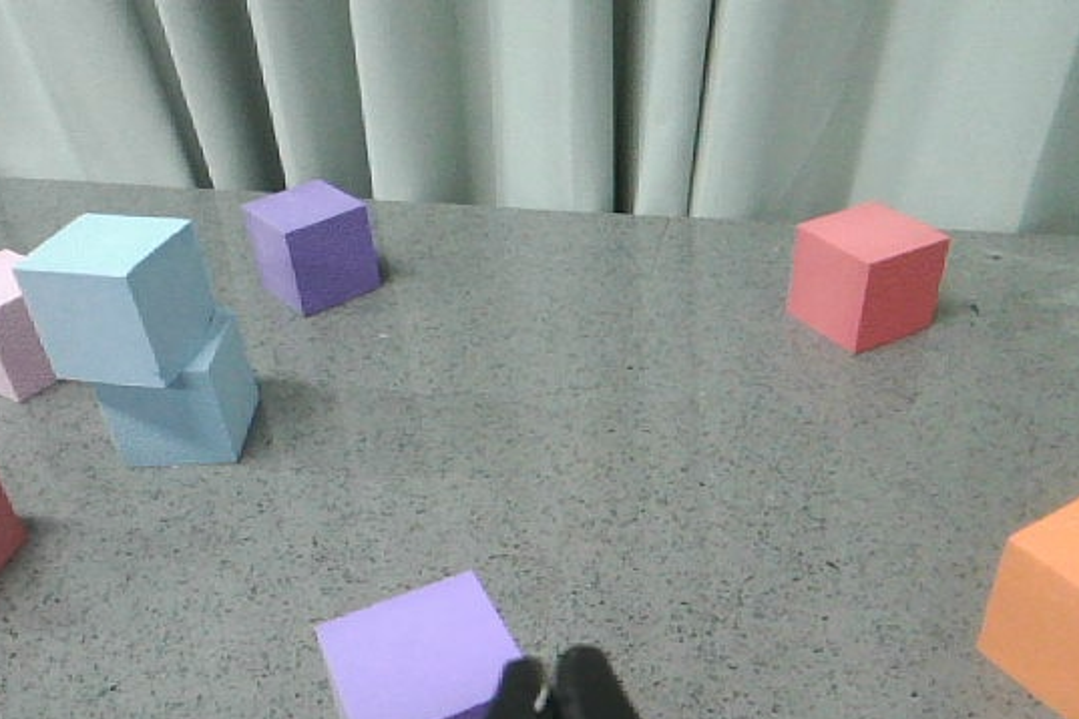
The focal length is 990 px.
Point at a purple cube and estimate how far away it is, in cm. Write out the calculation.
Location: (308, 229)
Edges: (295, 186), (335, 306)
Size in the image = √((335 - 295)² + (306 - 186)²) = 126 px
Actual size ≈ 8.3 cm
Distance from the camera = focal length × actual size / size in the image = 990 × 8.3 / 126 = 65.2 cm
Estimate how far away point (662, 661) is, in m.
0.411
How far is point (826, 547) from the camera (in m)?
0.460
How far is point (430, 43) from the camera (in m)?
0.733
